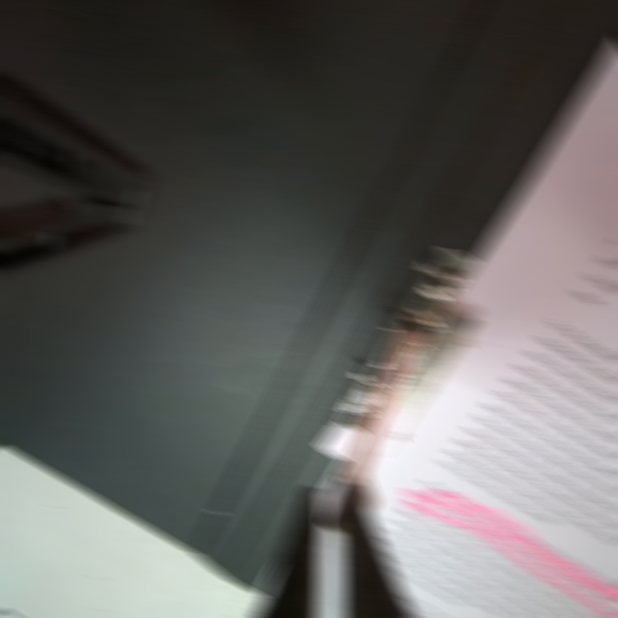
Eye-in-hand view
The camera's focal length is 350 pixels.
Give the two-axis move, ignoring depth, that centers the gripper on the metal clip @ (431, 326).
0.043 m right; 0.019 m up

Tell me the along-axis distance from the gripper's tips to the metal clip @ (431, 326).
About 0.058 m

